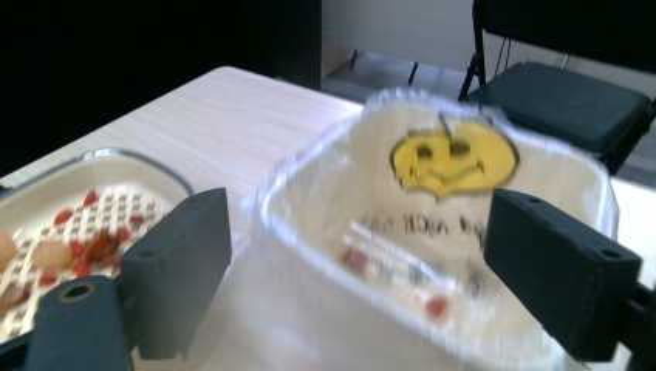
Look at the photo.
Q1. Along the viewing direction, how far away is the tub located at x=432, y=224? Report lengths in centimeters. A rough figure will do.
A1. 32 centimeters

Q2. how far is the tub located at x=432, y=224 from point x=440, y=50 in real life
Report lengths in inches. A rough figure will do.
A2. 66 inches

